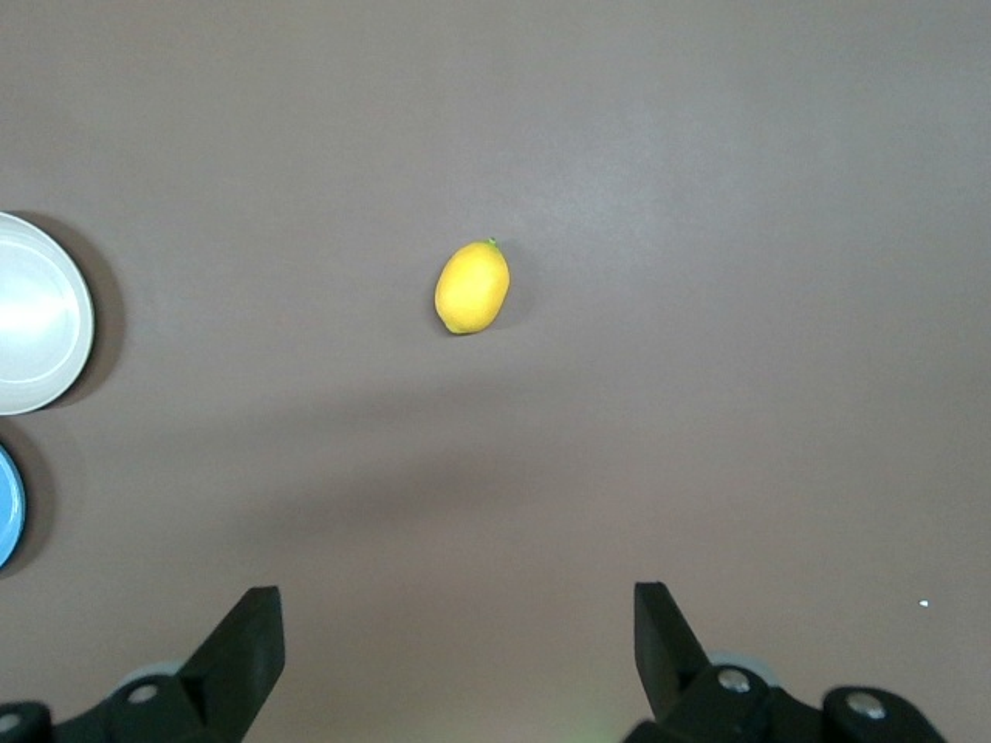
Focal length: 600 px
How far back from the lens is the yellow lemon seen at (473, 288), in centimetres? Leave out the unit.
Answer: 52.9
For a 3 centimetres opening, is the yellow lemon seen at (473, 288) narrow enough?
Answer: nope
